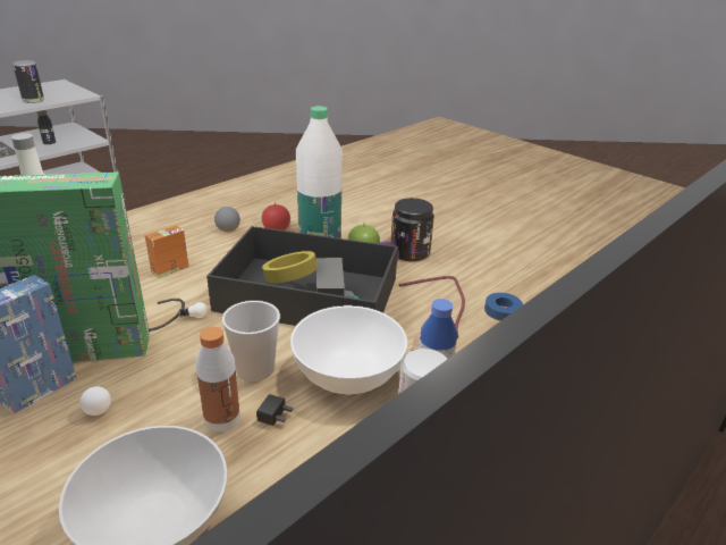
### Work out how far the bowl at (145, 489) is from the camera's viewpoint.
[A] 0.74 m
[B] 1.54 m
A

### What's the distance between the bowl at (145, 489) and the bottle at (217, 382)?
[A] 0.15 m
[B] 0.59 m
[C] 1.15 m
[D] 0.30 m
A

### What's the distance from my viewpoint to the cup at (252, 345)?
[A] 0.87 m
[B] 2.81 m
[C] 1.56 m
A

